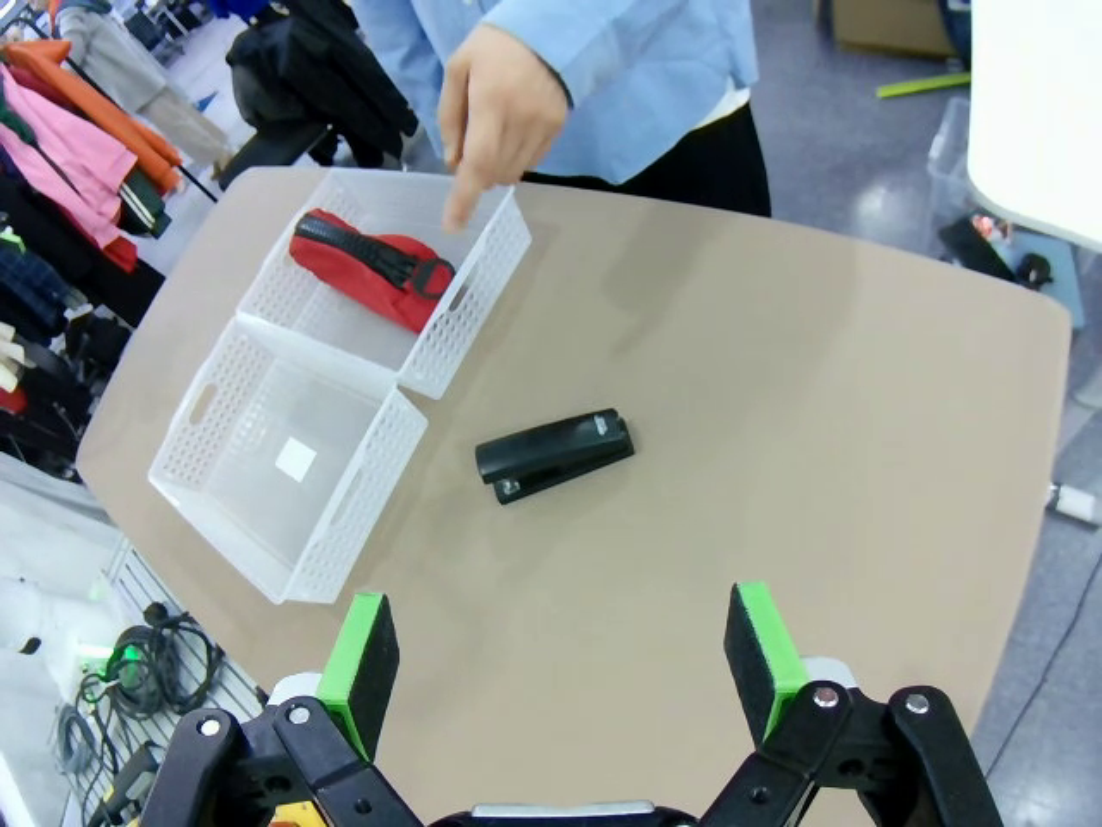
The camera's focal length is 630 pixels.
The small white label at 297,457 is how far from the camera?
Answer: It's about 618 mm away.
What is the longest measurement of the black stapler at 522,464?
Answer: I'd guess 113 mm.
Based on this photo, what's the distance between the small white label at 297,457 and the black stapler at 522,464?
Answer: About 290 mm, straight-line.
